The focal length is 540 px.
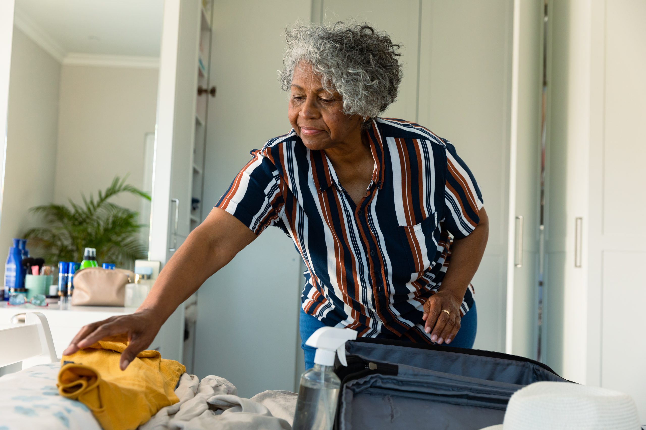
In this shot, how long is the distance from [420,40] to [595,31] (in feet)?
3.06

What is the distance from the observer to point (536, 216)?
9.52ft

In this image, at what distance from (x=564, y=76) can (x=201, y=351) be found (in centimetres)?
238

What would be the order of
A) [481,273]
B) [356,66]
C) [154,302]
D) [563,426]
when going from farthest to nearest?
[481,273]
[356,66]
[154,302]
[563,426]

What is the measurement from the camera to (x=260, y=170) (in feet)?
3.70

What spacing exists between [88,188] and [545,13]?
2.57 meters

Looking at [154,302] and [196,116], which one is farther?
[196,116]

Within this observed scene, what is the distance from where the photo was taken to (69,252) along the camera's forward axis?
8.37ft

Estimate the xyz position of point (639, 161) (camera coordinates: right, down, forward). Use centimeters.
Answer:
(142, -24, 245)

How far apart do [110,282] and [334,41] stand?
5.35ft

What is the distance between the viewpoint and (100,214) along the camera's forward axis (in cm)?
259

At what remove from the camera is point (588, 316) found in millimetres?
2402

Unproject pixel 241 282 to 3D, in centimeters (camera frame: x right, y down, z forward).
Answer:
(-44, 37, 296)

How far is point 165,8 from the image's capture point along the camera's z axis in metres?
2.51

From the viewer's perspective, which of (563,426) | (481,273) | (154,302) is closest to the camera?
(563,426)

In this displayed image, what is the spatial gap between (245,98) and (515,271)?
1.70m

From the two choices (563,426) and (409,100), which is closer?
(563,426)

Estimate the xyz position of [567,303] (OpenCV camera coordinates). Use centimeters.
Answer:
(117, 43, 261)

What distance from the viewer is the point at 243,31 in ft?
10.0

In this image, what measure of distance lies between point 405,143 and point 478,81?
2061 mm

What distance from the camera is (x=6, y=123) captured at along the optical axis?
2479 millimetres

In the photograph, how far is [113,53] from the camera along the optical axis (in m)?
2.64
